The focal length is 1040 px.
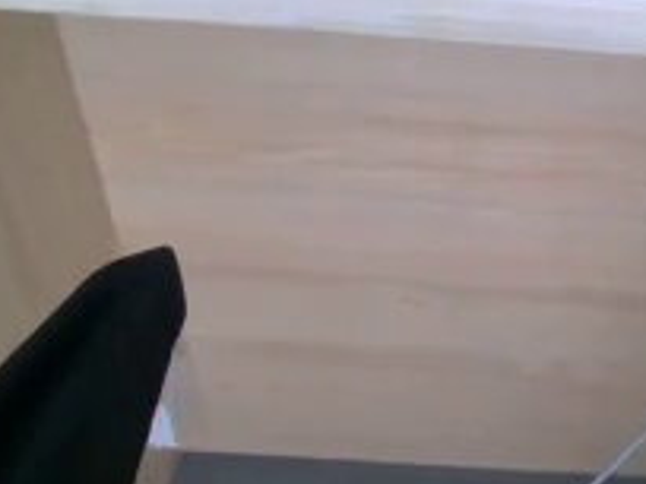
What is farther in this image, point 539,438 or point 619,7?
point 539,438

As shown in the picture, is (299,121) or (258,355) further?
(258,355)

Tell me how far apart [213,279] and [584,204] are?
0.380 meters

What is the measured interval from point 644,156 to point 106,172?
1.594ft

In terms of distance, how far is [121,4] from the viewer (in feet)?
0.967

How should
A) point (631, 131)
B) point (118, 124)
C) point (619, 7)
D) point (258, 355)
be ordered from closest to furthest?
point (619, 7) < point (631, 131) < point (118, 124) < point (258, 355)

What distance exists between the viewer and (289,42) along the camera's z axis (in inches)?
35.14

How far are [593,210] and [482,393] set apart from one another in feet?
0.957

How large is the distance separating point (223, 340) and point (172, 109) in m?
0.295

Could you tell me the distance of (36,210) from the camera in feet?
2.946

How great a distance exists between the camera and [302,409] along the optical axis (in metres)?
1.213

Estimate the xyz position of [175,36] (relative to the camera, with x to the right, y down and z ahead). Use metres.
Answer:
(-0.114, -0.163, 0.906)

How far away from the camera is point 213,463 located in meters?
1.267

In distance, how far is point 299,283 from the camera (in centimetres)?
107.4

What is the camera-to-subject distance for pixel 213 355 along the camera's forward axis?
1.174 meters

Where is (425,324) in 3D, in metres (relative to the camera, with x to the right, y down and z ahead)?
(0.108, 0.089, 1.087)

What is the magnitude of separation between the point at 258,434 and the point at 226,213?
1.137 feet

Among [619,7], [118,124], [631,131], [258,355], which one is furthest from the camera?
[258,355]

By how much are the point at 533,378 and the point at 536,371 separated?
1.2 cm

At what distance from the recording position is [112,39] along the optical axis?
3.005ft

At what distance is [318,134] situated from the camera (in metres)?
0.946

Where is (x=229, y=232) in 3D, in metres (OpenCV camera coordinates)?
(-0.085, -0.005, 1.040)

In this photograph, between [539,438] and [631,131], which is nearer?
[631,131]
